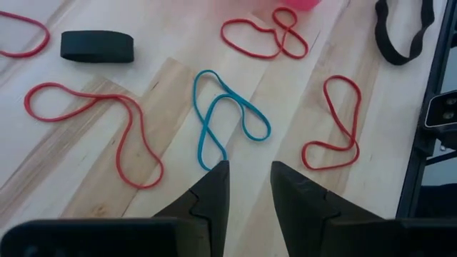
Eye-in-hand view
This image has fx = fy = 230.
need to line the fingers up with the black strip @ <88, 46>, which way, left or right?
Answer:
Left.
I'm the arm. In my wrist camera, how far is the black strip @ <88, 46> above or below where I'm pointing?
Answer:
Up by 2.2 inches.
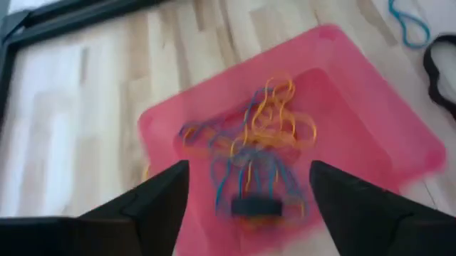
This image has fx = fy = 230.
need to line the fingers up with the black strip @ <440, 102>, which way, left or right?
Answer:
Right.
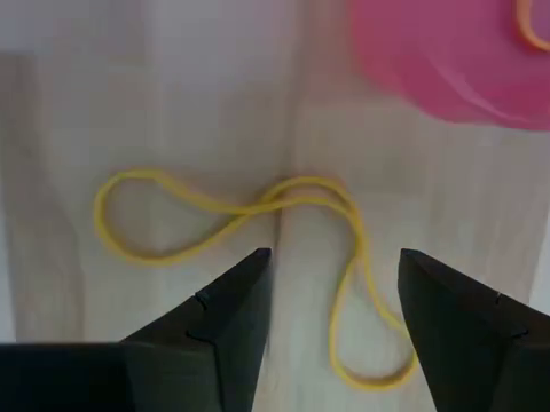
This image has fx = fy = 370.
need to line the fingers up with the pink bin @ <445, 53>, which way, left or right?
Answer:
Right.
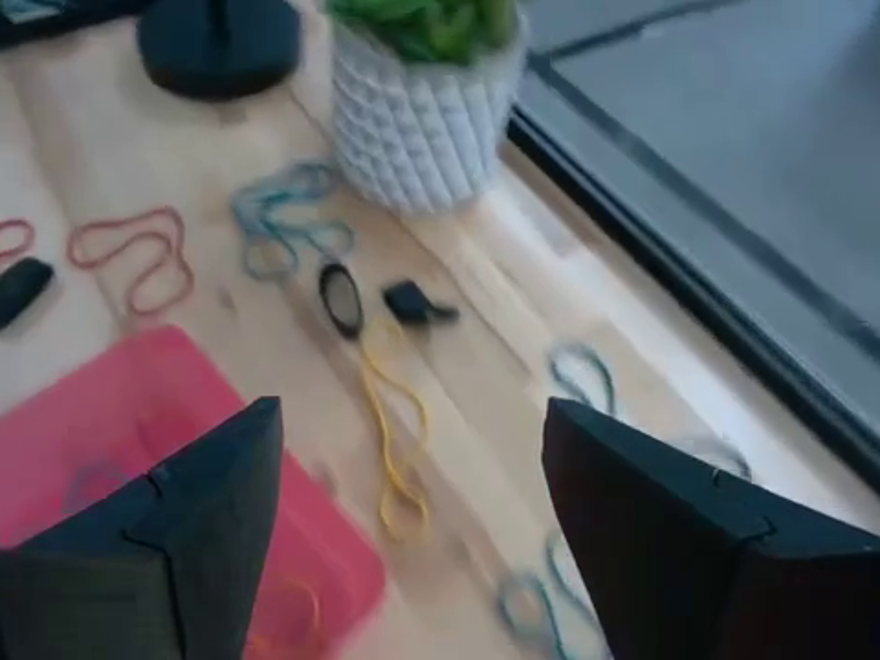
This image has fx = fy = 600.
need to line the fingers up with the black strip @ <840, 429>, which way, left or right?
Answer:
Right.
